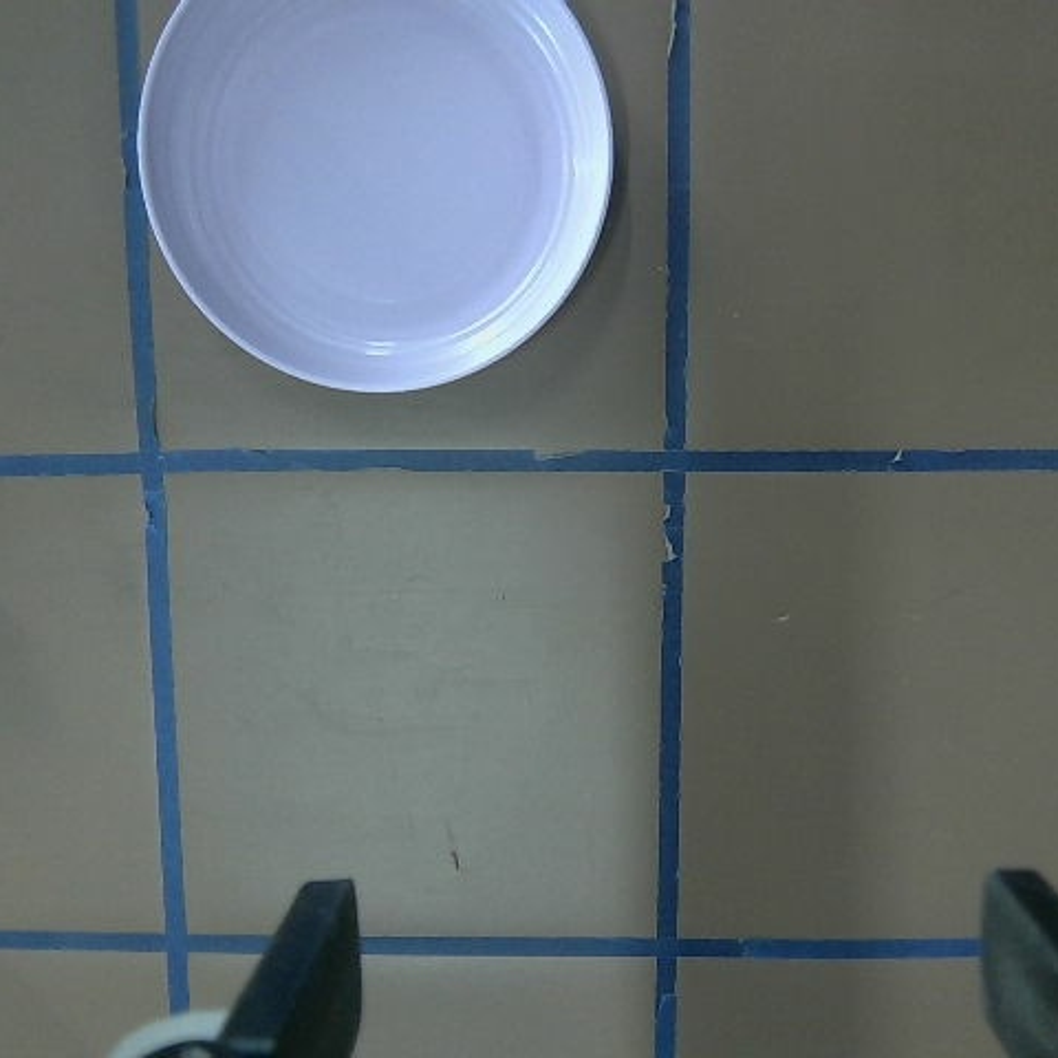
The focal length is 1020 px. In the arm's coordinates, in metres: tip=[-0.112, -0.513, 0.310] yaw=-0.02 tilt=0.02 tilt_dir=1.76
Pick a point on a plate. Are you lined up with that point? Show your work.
Plate: pixel (380, 175)
Spot straight below the gripper: (618, 592)
Offset right in the image ~ -0.101 m
Offset up in the image ~ 0.191 m
Image right, in the arm's axes = (cos(yaw), sin(yaw)) = (cos(-0.02), sin(-0.02)) = (1.000, -0.020)
Image up, in the arm's axes = (-sin(yaw), cos(yaw)) = (0.020, 1.000)
Move = offset right * image right + offset up * image up = -0.101 * (1.000, -0.020) + 0.191 * (0.020, 1.000) = (-0.097, 0.193) m
Goal = tip + move = (-0.112, -0.513) + (-0.097, 0.193) = (-0.209, -0.320) m
Length of the move = sqrt((-0.097)**2 + 0.193**2) = 0.216 m
Lined up (within 0.02 m)? 0.216 >= 0.02, so no
